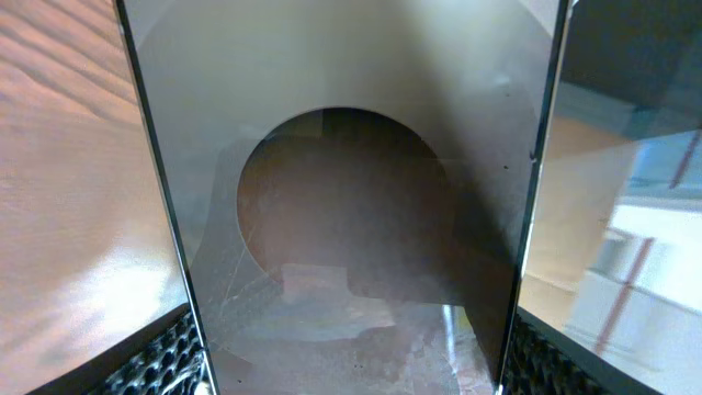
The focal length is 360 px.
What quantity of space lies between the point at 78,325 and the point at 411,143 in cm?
40.7

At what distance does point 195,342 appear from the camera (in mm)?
93

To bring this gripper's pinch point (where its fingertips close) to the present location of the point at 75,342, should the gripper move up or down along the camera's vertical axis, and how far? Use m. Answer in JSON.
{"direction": "down", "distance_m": 0.109}

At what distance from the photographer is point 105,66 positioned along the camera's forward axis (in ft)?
0.847

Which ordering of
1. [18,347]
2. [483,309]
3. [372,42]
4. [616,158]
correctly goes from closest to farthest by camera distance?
[372,42], [483,309], [18,347], [616,158]

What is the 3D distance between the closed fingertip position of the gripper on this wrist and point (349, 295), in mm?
14

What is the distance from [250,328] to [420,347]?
0.044 metres

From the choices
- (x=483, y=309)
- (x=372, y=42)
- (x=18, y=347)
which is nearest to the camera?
(x=372, y=42)

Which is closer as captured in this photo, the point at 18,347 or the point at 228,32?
the point at 228,32

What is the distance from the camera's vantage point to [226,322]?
9.0 cm

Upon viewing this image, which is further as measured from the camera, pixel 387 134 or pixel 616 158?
pixel 616 158

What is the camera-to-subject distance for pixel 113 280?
364mm

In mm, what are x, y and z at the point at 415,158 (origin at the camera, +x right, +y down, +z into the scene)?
(13, -8, 73)

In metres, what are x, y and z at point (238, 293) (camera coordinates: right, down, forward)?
(-0.028, 0.023, 0.087)

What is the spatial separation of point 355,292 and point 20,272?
30.0cm

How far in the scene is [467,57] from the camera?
65 mm

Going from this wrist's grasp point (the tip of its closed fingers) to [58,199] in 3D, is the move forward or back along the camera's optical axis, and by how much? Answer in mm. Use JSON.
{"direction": "forward", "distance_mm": 169}

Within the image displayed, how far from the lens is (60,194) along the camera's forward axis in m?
0.264

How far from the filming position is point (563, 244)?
0.906m

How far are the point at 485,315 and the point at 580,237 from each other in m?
0.982

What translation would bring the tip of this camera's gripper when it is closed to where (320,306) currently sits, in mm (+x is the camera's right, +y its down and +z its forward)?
(-7, -7, -8)

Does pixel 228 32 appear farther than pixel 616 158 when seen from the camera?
No

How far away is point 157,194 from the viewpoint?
0.378 meters

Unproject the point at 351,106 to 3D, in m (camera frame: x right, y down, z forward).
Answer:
(0.000, -0.018, 0.070)

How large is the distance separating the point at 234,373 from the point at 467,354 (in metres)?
0.063

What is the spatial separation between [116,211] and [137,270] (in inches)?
3.96

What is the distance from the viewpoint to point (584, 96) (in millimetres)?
889
